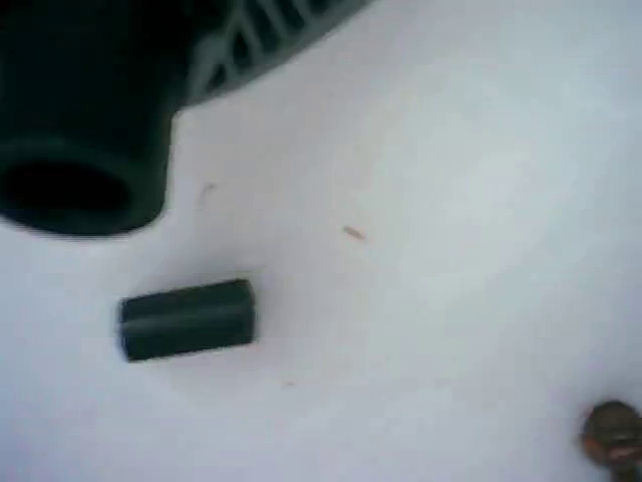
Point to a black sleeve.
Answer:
(189, 321)

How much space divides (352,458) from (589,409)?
126 mm

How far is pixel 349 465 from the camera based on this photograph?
0.22m

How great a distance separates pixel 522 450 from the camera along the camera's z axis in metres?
0.23

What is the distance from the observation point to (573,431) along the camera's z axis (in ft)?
0.76

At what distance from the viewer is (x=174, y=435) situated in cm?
21.7

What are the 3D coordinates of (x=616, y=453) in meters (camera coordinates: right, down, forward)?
(0.136, 0.102, 0.216)

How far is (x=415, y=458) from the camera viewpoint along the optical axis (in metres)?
0.22

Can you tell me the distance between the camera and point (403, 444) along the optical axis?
0.22 m

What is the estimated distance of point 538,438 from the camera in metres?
0.23

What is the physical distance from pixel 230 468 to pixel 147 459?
0.126ft

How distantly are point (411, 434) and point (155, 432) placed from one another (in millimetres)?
124

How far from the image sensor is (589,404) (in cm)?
23.7

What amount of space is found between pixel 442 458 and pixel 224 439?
10.7cm

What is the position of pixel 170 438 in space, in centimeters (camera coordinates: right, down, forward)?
(-7.7, 9.4, 21.6)
